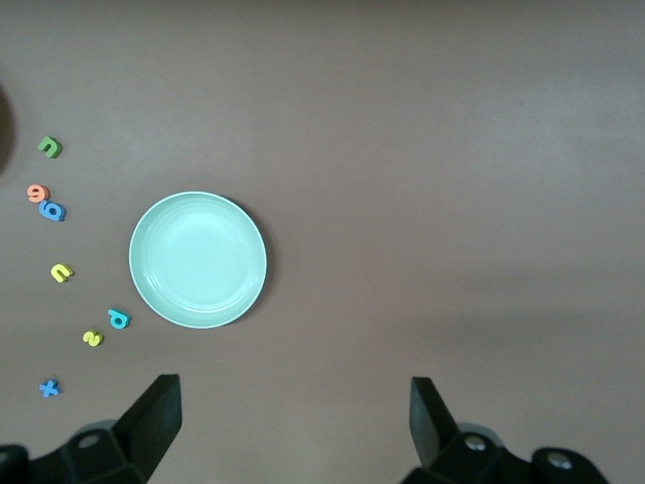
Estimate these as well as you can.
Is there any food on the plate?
No, it's empty.

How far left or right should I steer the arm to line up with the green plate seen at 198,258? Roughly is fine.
Around 0.17 meters left.

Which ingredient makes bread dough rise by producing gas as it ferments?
Yeast.

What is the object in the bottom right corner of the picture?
It is a black gripper finger with metal screws.

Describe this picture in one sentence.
A round pale turquoise plate sits on a plain greyish-brown surface with several small colourful letter-shaped pieces to its left, and black gripper parts show at the bottom edge.

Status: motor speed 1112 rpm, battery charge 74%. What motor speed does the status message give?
The motor speed is 1112 rpm.

